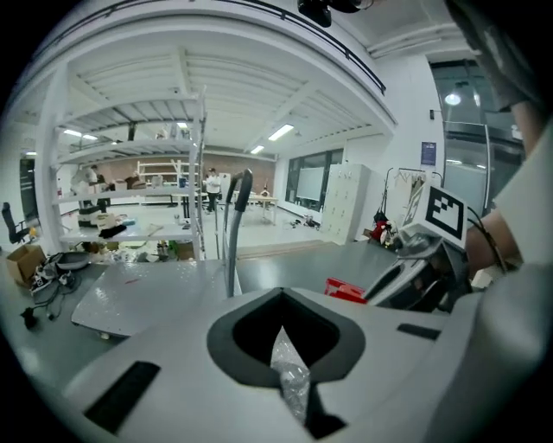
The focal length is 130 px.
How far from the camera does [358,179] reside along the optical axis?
248.6cm

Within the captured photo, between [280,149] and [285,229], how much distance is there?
381.6 centimetres

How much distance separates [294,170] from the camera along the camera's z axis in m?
5.582

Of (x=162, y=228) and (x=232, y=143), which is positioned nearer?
(x=162, y=228)

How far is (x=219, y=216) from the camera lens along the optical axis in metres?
4.037

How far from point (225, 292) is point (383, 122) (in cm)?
335.0

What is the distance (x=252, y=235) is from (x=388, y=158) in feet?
11.319

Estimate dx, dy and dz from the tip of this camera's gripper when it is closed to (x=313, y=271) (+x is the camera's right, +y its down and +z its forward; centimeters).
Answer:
(33.9, 43.8, 117.9)

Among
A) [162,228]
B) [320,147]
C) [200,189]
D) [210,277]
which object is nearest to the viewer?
[210,277]

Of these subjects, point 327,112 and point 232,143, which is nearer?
point 327,112

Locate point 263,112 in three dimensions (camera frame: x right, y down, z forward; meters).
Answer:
(-0.396, -2.646, 2.557)

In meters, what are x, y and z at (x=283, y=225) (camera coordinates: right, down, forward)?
(0.124, 0.048, 3.885)

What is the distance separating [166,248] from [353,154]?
4239 millimetres

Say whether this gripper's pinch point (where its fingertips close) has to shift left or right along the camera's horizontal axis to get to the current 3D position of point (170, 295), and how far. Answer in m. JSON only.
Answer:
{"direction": "left", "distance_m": 0.635}

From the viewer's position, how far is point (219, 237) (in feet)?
8.456

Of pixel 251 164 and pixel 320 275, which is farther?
pixel 251 164

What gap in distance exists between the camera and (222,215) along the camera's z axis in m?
4.139

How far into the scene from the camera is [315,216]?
4.605 metres

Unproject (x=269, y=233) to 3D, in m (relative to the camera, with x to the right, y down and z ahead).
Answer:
(-0.251, 0.224, 3.092)

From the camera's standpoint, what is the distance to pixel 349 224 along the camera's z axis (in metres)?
2.753

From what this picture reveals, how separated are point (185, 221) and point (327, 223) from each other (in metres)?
3.091

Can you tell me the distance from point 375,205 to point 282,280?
2.742 meters

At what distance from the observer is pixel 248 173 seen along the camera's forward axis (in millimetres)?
430

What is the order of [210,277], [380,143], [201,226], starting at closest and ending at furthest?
[210,277] → [201,226] → [380,143]

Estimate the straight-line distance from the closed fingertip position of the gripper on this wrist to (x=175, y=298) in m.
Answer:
0.832

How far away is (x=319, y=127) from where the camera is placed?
303.7 cm

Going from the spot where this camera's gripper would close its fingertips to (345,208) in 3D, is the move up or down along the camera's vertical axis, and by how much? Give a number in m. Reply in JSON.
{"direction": "up", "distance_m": 0.418}
